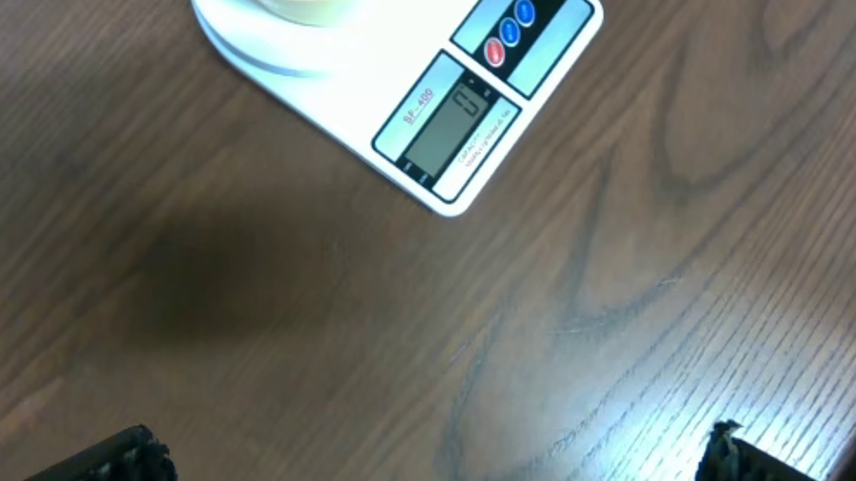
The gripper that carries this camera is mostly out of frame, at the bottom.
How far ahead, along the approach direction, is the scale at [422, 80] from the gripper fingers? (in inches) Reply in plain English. Approx. 9.7 inches.
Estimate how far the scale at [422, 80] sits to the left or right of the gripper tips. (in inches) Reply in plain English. About 0.3 inches to the left.
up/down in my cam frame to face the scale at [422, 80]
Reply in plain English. Head up to aim at the scale at [422, 80].
